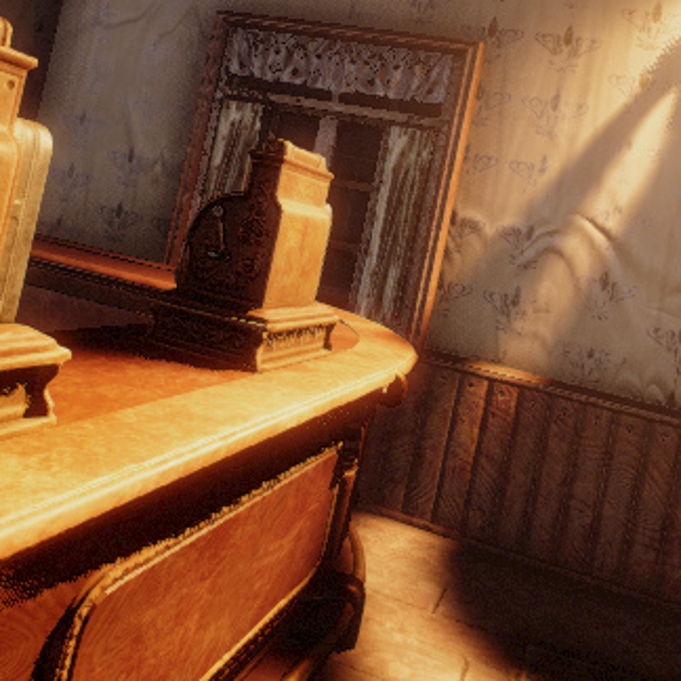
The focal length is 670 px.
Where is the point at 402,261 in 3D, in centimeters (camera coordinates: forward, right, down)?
(343, 33, -42)

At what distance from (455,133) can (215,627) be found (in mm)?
2429

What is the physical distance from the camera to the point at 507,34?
10.4ft

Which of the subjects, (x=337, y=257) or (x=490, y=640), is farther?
(x=337, y=257)

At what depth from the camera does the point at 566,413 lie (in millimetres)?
3190

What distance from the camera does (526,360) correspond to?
10.8ft

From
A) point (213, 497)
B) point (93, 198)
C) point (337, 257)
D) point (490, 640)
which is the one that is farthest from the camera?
point (337, 257)

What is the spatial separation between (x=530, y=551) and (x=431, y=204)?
1743mm

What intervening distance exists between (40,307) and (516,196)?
2318mm

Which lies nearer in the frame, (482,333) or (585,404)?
(585,404)

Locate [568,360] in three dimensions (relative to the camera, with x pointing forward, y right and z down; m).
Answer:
(3.20, 1.12, 0.09)

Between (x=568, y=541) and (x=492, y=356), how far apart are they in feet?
3.02

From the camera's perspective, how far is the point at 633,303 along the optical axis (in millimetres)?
3054

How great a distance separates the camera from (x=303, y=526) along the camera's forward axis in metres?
2.01

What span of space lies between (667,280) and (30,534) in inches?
113

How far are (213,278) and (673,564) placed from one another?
2.48 metres

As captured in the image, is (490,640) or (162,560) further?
(490,640)

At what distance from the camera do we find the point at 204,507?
1509 mm

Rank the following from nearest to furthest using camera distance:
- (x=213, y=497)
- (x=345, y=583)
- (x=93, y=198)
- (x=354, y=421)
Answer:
(x=213, y=497) → (x=354, y=421) → (x=345, y=583) → (x=93, y=198)

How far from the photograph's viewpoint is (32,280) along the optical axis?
344 centimetres

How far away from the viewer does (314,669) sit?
2.17 m

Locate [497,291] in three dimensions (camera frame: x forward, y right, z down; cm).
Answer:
(331, 80, -26)

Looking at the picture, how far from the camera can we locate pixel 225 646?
1.74 meters
